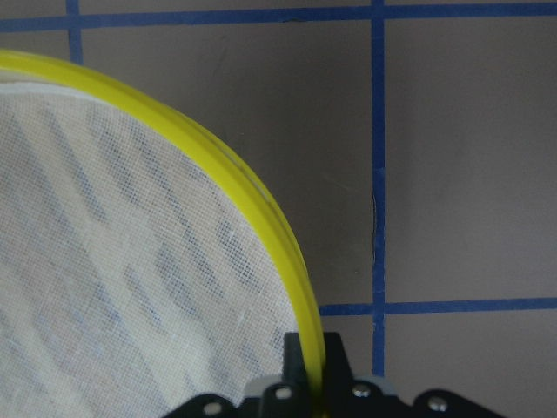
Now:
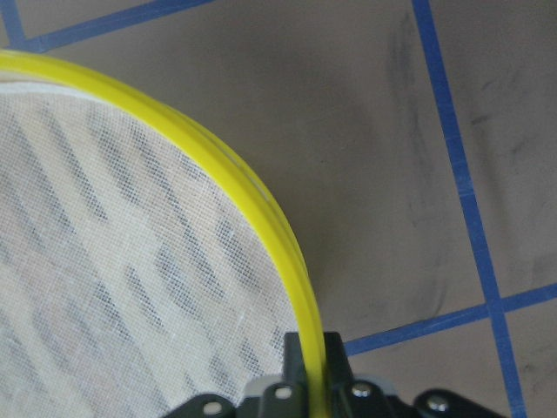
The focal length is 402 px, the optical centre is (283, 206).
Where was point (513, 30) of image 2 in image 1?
hidden
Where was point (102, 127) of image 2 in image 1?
moved
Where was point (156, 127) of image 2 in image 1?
moved
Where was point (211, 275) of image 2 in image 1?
moved
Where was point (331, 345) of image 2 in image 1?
on the gripper
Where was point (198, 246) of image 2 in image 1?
moved
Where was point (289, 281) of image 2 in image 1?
moved
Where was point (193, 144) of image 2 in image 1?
moved
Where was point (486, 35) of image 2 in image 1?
hidden
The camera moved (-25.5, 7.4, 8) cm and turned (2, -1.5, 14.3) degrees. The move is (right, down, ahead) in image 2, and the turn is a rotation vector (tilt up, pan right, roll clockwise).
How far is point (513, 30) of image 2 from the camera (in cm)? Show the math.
Match in image 1: hidden, so can't triangulate
Estimated depth ≈ 24.2 cm
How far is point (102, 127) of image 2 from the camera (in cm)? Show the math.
Match in image 1: it moved, so can't triangulate
Estimated depth ≈ 14.5 cm
